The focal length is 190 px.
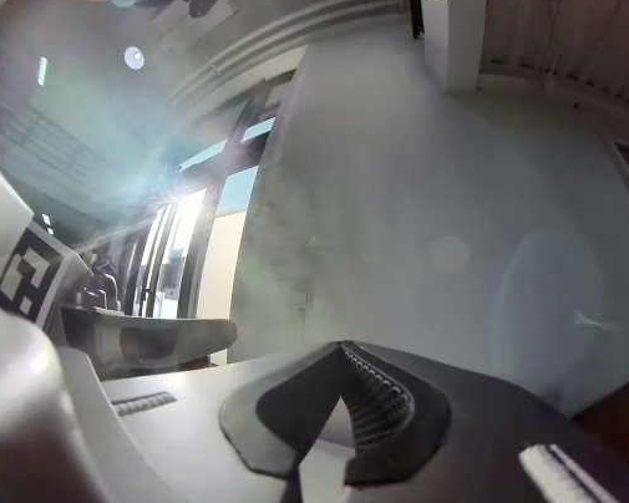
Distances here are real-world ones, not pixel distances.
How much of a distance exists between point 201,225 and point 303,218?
1344 millimetres

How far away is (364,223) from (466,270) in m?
0.412

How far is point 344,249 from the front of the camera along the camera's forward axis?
2.345 feet

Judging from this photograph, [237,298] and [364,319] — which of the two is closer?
[364,319]

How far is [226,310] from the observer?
1258 mm

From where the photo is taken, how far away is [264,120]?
1.952 meters

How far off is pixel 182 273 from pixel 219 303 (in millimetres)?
595

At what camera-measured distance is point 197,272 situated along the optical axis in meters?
1.548

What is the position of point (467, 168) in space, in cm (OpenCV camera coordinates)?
(62.2, -35.0, 58.2)

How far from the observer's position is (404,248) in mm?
616

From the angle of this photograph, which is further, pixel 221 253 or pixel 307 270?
pixel 221 253

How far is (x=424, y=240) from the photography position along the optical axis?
59.2 centimetres

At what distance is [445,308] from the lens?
50.0 centimetres

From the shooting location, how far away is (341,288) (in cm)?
67.6

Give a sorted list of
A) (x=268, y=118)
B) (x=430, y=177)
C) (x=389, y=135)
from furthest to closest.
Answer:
(x=268, y=118), (x=389, y=135), (x=430, y=177)

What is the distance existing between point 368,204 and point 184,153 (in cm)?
320.6

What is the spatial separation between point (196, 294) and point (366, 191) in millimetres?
1557

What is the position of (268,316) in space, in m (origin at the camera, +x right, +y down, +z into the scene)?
(-0.198, 0.274, 0.773)

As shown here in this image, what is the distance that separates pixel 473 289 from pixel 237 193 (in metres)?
1.831

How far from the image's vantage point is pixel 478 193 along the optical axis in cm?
54.0

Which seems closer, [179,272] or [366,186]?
[366,186]

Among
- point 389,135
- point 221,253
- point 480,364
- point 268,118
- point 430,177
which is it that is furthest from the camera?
point 268,118

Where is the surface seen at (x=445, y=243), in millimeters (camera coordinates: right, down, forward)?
(452, -28, 556)
